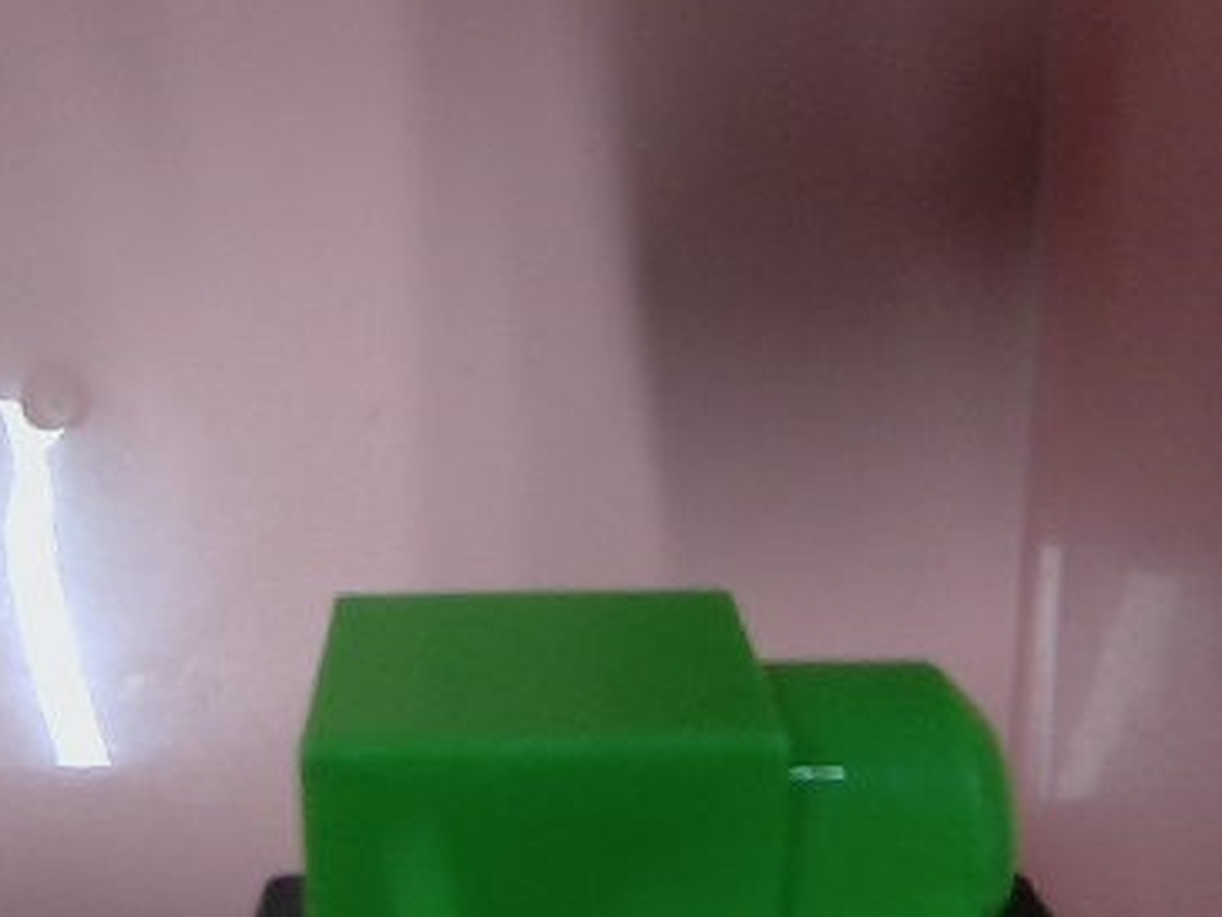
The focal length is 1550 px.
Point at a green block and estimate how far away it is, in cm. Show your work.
Pixel: (545, 777)
Endpoints: (310, 895), (783, 895)
Apparent size = 783 - 310 = 473 px
Physical size: about 3.7 cm
Depth = focal length * physical size / apparent size = 1550 * 3.7 / 473 = 12.1 cm
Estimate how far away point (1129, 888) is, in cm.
21.6
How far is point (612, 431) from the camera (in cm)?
24.0
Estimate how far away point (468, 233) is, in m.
0.233
